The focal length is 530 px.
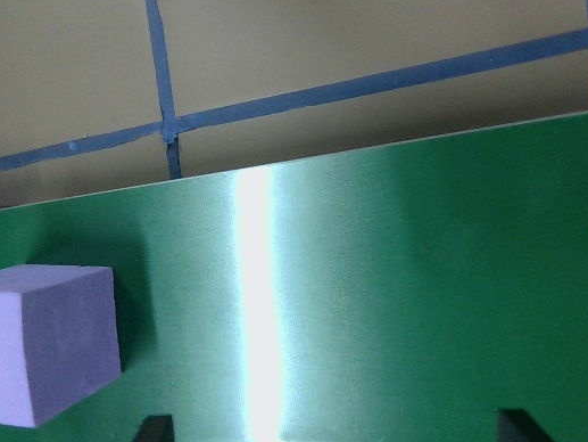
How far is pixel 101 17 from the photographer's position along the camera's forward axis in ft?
1.113

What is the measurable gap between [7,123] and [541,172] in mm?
347

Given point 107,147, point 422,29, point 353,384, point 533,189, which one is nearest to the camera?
point 533,189

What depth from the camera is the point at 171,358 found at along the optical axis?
26.3 centimetres

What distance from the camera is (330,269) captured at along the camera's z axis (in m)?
0.233

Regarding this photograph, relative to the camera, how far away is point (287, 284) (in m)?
0.240

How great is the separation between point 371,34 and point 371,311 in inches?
5.95

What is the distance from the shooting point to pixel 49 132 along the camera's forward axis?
14.22 inches

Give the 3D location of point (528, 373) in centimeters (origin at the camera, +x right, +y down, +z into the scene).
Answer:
(9.4, 6.1, 21.0)

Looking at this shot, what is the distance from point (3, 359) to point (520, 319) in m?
0.217

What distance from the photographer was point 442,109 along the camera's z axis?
277 mm

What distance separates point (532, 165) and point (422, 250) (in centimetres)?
5.4

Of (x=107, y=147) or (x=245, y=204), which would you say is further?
(x=107, y=147)

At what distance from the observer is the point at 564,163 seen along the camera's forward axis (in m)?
0.200

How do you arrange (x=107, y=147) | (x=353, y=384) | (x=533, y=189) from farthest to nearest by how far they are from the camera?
1. (x=107, y=147)
2. (x=353, y=384)
3. (x=533, y=189)

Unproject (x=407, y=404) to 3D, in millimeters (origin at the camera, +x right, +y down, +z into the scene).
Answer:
(49, 80, 227)

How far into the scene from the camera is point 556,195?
202 mm

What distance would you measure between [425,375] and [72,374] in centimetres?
16.2

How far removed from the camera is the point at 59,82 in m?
0.355

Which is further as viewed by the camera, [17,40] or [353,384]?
[17,40]

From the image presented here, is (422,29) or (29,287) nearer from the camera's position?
(29,287)

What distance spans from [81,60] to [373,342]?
263 millimetres

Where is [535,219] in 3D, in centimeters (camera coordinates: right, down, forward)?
(9.4, -0.1, 20.5)
